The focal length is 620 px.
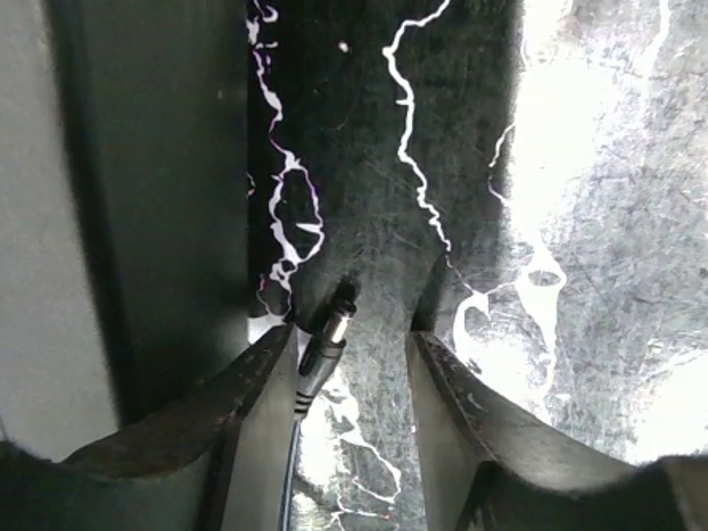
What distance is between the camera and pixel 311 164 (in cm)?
12.7

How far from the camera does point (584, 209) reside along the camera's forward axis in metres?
0.127

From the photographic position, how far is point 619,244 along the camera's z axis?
13.0 cm

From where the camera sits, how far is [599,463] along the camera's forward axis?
0.235ft

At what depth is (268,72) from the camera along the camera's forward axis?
117mm

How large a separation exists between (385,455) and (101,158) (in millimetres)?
128

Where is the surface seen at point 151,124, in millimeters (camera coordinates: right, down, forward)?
(-27, -19, 83)

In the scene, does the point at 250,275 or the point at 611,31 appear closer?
the point at 611,31

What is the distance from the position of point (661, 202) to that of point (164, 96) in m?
0.097

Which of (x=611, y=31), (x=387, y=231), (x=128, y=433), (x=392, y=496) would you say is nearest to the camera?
(x=128, y=433)

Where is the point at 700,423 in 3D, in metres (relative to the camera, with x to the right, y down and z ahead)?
(0.089, 0.041, 0.157)

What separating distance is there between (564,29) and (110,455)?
0.098 meters

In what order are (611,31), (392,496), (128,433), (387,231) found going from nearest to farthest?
(128,433) → (611,31) → (387,231) → (392,496)

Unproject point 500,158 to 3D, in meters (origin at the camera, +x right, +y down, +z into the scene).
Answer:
(0.029, -0.021, 0.122)

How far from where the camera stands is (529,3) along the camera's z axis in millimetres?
106

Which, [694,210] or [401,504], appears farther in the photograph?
[401,504]

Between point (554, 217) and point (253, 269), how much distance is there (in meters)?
0.067

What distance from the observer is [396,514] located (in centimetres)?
19.1

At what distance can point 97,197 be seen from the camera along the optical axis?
0.076 m

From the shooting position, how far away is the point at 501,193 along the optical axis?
0.126m

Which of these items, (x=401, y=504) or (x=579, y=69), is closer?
(x=579, y=69)

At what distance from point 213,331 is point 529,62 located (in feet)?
0.260
